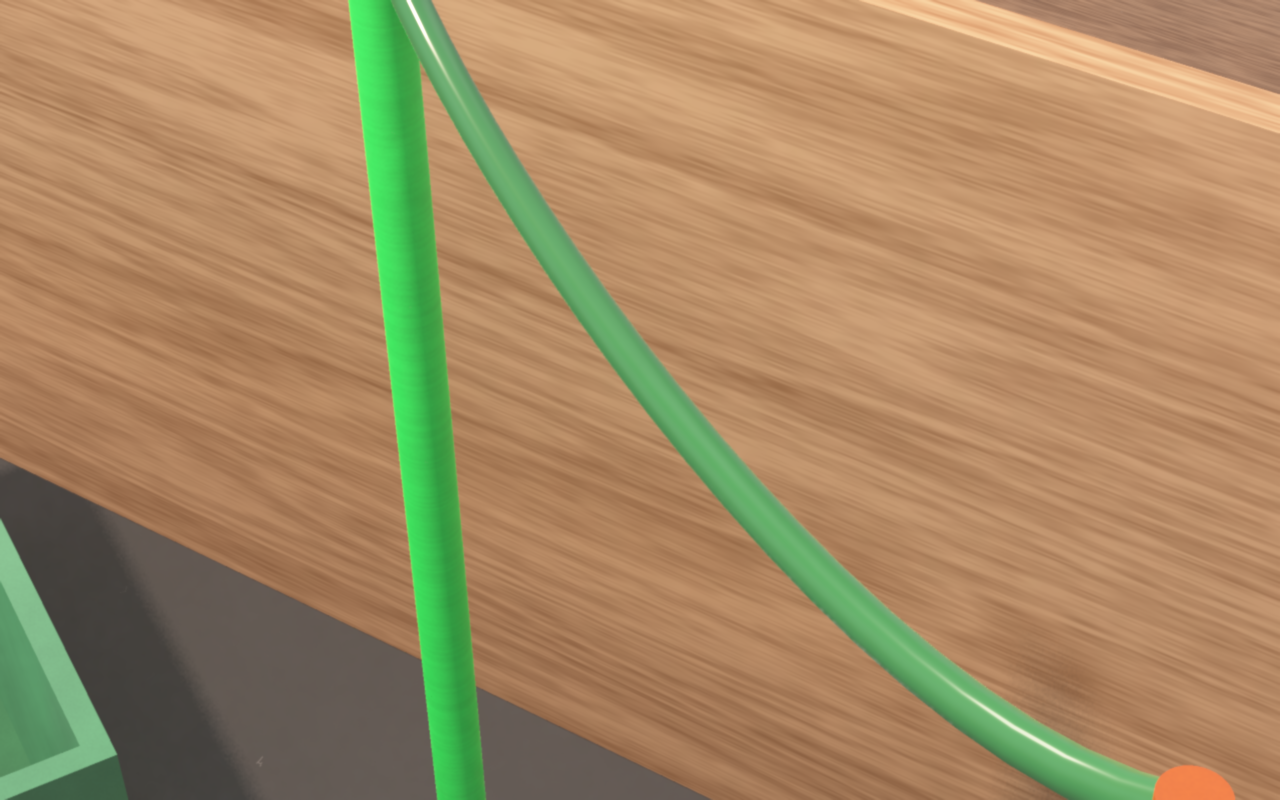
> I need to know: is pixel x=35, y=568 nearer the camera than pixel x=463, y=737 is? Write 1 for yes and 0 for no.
0
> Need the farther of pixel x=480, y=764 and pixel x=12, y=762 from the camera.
Pixel x=12, y=762 is farther.
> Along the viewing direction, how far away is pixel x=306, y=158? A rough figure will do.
Close to 1.02 meters.
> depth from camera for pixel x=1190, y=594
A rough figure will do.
Around 0.89 meters.
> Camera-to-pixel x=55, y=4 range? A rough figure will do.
Looks like 1.06 meters.
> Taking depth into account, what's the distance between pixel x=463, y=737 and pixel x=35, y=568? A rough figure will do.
The distance is about 0.32 meters.
